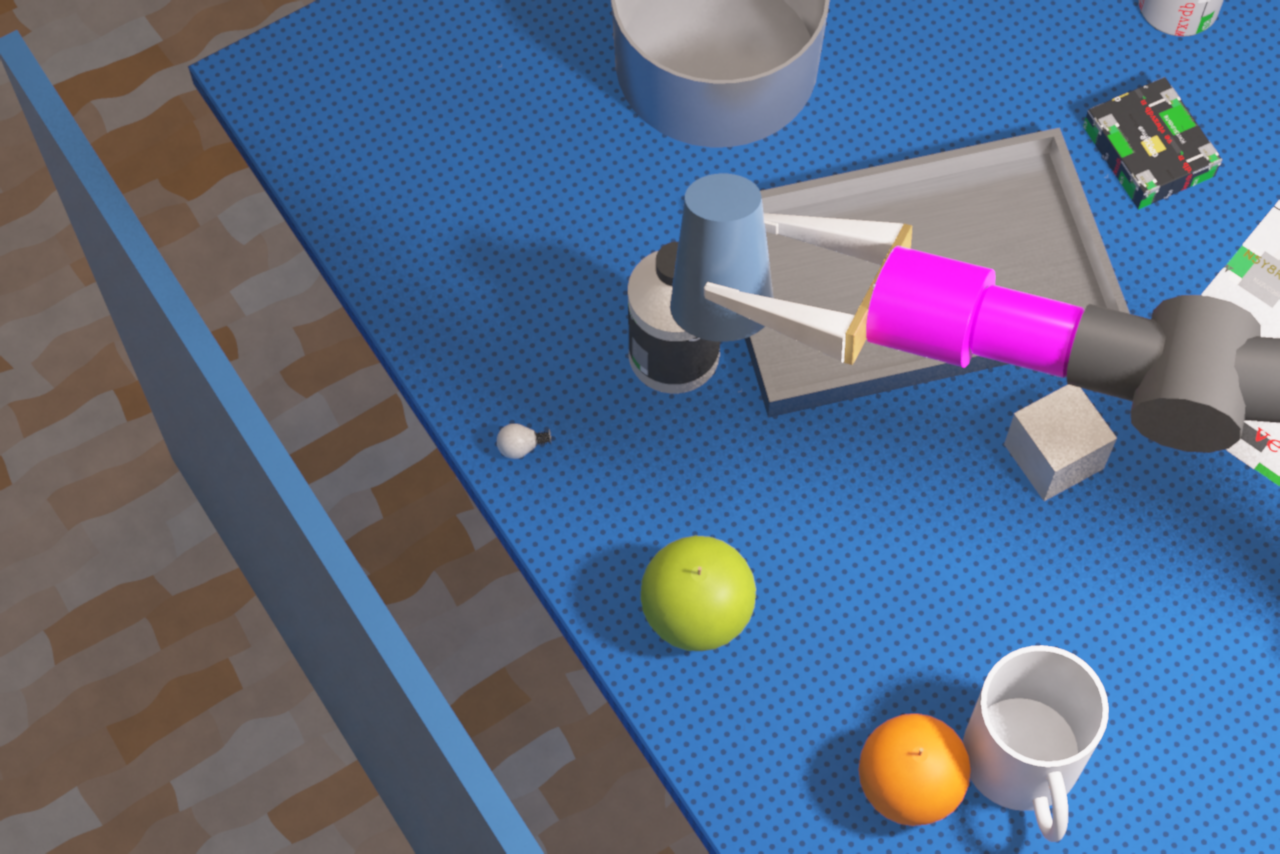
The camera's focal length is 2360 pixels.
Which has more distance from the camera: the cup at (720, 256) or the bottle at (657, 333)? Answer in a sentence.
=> The bottle is further away.
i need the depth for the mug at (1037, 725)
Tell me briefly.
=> Maybe 5.5 ft.
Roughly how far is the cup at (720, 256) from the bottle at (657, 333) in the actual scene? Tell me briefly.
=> Around 0.9 ft, point to point.
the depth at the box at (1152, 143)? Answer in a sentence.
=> Its depth is about 6.1 ft.
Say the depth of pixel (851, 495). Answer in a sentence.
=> I'd say 5.7 ft.
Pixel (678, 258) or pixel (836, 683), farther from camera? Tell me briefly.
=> Pixel (836, 683), I'd say.
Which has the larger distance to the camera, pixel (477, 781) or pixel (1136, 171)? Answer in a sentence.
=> Pixel (1136, 171) is further.
